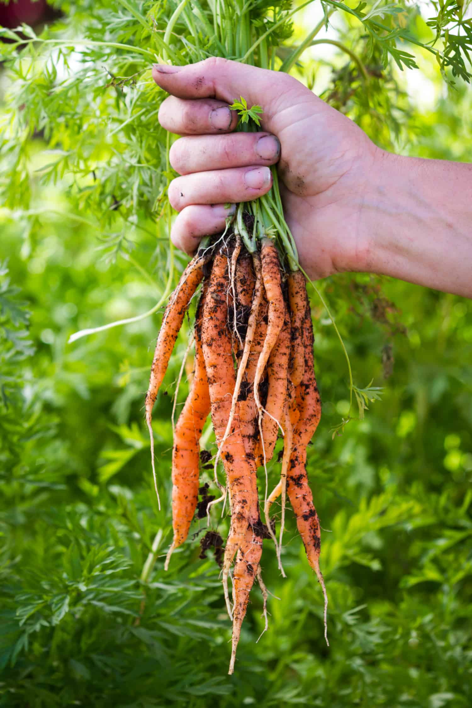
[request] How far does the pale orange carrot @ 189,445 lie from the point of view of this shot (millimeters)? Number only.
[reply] 445
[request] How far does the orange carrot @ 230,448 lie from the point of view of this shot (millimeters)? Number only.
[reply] 414
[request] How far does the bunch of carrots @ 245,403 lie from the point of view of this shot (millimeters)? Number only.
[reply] 420
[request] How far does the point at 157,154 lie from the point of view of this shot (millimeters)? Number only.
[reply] 486
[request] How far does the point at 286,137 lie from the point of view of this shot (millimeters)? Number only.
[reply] 417
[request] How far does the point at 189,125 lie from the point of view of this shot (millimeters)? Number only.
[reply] 418
